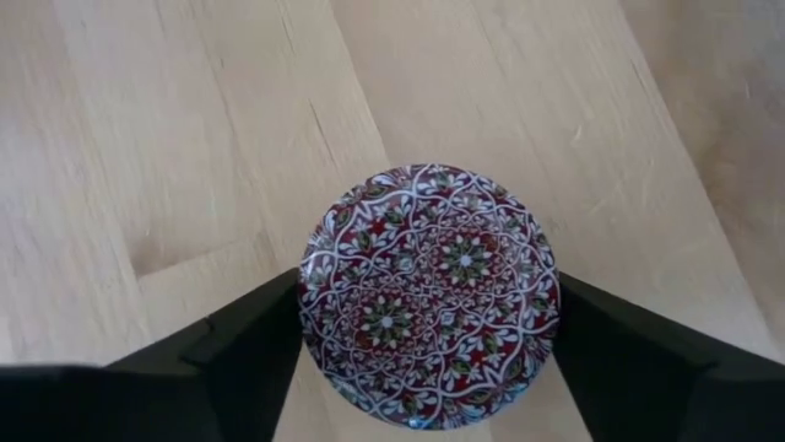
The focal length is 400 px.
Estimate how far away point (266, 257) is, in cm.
13.2
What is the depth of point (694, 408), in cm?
5.8
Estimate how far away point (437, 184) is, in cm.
9.3
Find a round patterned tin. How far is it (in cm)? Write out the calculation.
Pixel: (428, 296)
Edge pixels: (299, 296), (558, 296)
Size in the image = 558 - 299 = 259 px
Real size ≈ 5.9 cm
Distance = focal length * real size / size in the image = 400 * 5.9 / 259 = 9.1 cm
